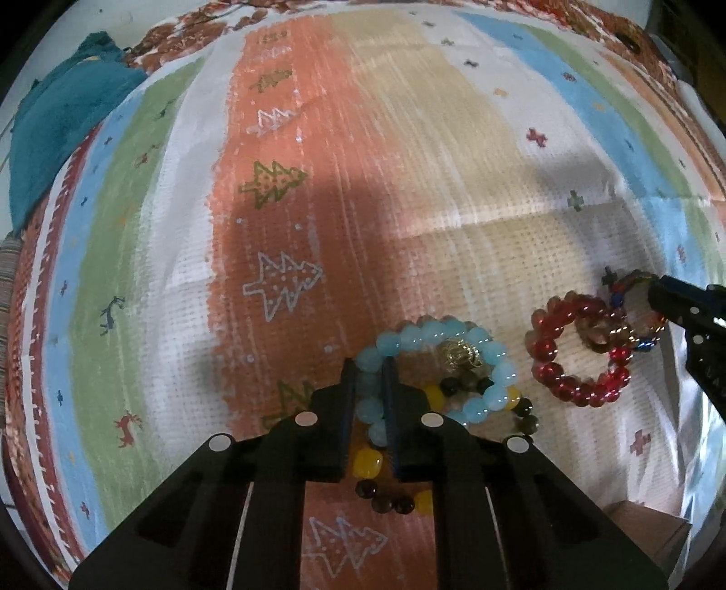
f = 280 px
Measured from the camera, pixel (453,460) is 0.057 m away.
Measured from the camera, the striped cloth at (150,218) is 0.154 m away.
Measured from the camera, pixel (348,252) is 0.138 m away.
